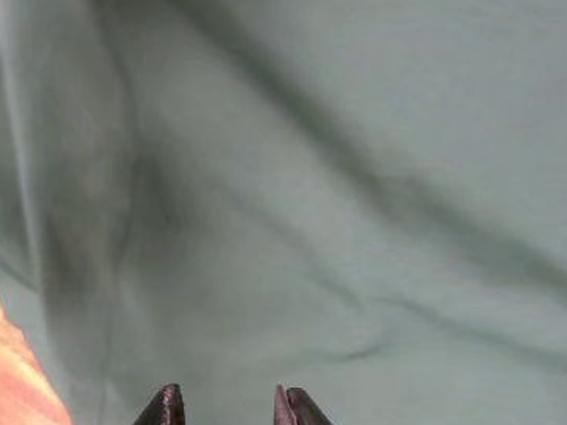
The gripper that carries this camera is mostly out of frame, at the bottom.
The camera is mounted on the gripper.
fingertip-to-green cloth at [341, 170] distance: 16 centimeters
